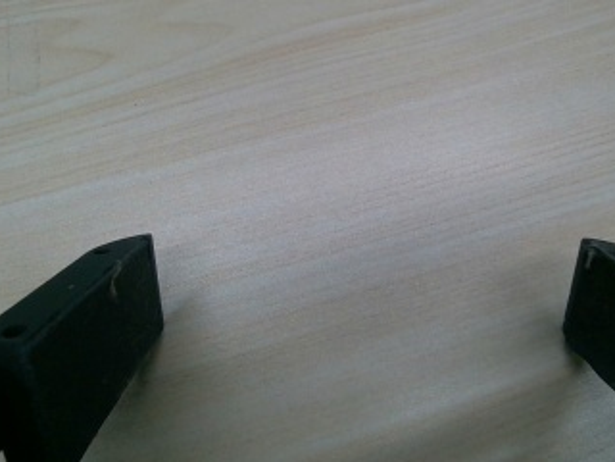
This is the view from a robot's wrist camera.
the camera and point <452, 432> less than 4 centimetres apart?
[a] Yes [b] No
b
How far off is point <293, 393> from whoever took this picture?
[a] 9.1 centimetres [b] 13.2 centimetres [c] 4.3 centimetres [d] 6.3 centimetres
a
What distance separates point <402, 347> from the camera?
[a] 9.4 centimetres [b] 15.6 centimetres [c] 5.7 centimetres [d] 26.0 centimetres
a
